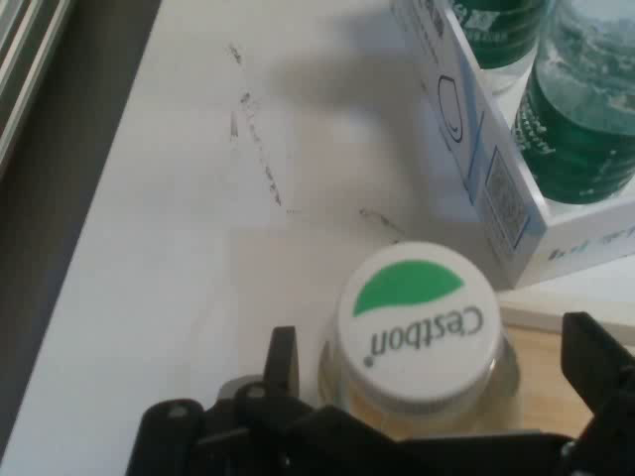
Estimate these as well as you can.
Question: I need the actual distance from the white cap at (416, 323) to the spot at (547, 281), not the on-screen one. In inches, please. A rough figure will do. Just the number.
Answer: 9

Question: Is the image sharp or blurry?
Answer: Blurry

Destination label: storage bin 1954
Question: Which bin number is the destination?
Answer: Bin 1954

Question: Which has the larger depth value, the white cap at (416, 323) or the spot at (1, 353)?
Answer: spot at (1, 353)

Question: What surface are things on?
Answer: A scuffed white surface

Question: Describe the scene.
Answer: A bottle with a white Cestbon cap sits between dark gripper fingers at the bottom of the view. At the upper right, clear bottles with green labels stand in a white box. The white surface around them has some dark scuff marks.

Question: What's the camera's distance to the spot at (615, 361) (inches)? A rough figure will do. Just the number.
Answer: 6

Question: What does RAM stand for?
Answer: Random access memory

